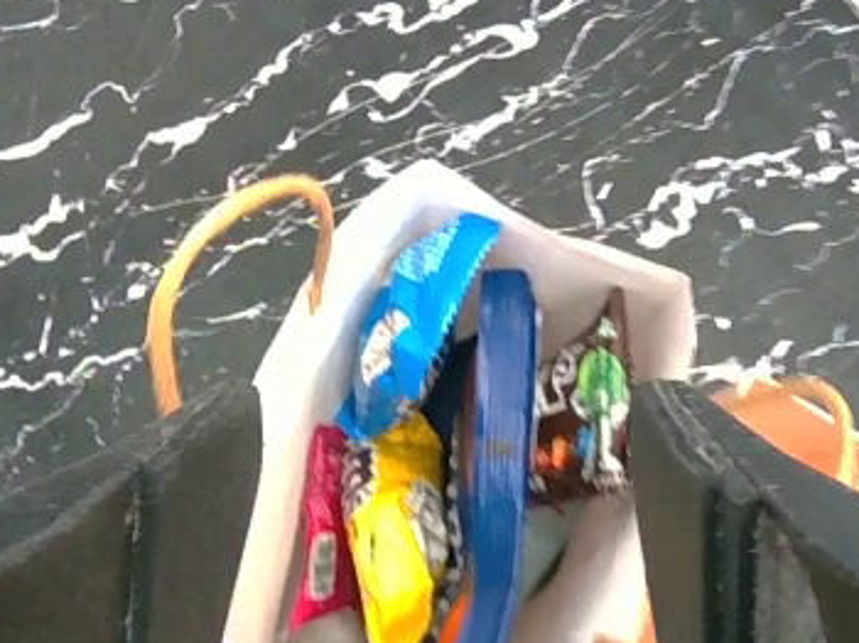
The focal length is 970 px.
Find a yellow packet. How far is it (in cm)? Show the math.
Position in the image: (396, 528)
Edge pixels: (352, 553), (448, 547)
Apparent size = √((448 − 352)² + (553 − 547)²) = 96 px
Actual size ≈ 3.2 cm
Depth = focal length × actual size / apparent size = 970 × 3.2 / 96 = 32.3 cm
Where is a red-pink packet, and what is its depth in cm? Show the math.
Position in the image: (327, 590)
Edge pixels: (325, 425), (325, 614)
Apparent size = 614 − 425 = 189 px
Actual size ≈ 6.9 cm
Depth = focal length × actual size / apparent size = 970 × 6.9 / 189 = 35.4 cm
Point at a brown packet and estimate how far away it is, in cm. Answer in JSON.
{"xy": [582, 386], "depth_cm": 29.2}
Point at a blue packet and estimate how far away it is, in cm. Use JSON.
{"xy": [408, 325], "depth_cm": 28.3}
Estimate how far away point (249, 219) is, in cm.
47.4
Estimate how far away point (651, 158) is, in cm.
51.5
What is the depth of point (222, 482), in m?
0.137
